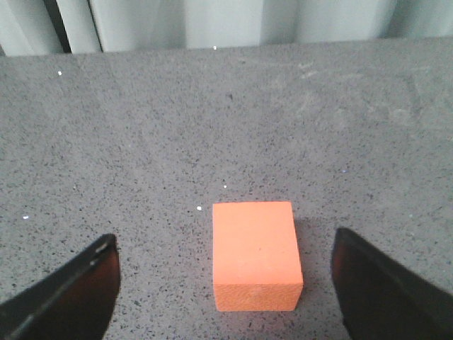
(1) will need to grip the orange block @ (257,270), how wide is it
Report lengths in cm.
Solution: 6.0
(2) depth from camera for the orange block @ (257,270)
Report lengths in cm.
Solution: 23.6
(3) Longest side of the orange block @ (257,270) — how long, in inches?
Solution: 3.3
